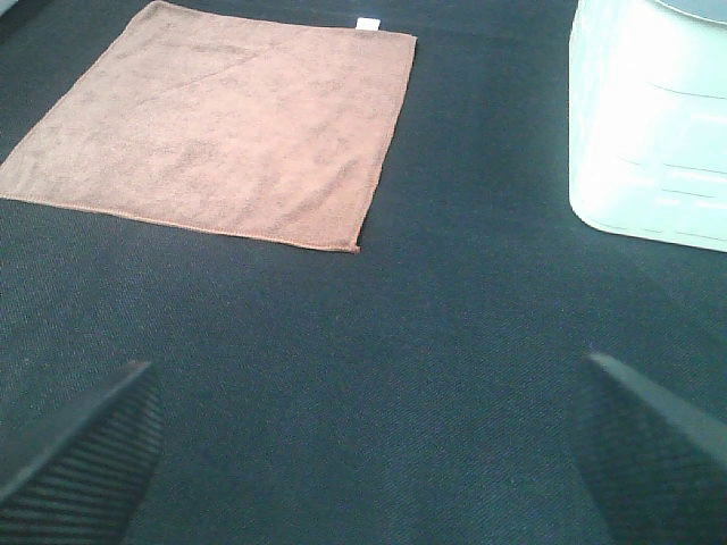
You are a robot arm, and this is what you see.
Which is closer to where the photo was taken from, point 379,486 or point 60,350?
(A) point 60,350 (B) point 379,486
B
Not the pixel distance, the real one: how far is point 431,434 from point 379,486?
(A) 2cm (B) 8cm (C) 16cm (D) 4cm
D
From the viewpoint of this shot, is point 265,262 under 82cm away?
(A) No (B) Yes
B
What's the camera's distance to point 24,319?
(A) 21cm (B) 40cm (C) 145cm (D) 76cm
B
